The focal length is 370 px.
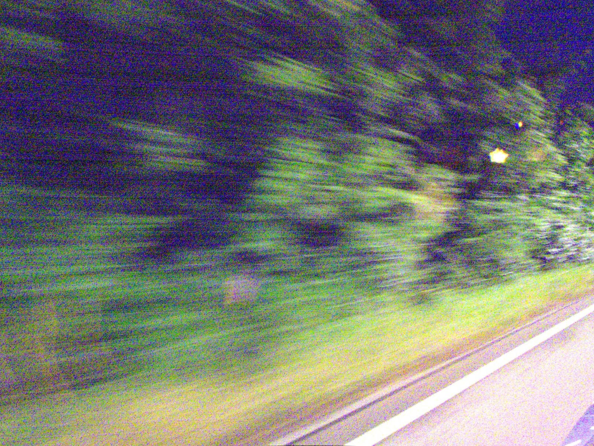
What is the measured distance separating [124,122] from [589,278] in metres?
9.65

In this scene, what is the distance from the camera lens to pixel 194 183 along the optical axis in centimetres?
537

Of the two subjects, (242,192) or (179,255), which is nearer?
(179,255)

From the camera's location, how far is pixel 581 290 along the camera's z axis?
729 cm

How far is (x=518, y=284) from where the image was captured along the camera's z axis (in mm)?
7106

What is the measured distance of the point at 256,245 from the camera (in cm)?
478

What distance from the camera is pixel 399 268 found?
5579 mm

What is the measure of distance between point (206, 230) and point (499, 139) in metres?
7.94

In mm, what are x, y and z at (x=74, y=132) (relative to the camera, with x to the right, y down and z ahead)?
(-2735, -1071, 4636)

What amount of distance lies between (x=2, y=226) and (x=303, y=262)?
3192 mm

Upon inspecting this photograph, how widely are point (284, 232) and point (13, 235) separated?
9.04 feet

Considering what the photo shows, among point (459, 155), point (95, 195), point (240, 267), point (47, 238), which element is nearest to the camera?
point (47, 238)

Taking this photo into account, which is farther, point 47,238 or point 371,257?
point 371,257

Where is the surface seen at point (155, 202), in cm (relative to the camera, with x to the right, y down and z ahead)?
(-189, -27, 503)

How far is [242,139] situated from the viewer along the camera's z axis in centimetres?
562

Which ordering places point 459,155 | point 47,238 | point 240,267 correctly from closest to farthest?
point 47,238 < point 240,267 < point 459,155

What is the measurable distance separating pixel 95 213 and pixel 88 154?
1371 mm

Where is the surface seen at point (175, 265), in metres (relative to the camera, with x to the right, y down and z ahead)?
(-1.47, 0.49, 4.52)

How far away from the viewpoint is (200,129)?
215 inches

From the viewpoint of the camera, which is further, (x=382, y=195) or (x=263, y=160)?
(x=382, y=195)

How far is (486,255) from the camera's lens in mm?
7580

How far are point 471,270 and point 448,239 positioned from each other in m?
1.14

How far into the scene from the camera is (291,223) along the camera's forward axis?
4951mm
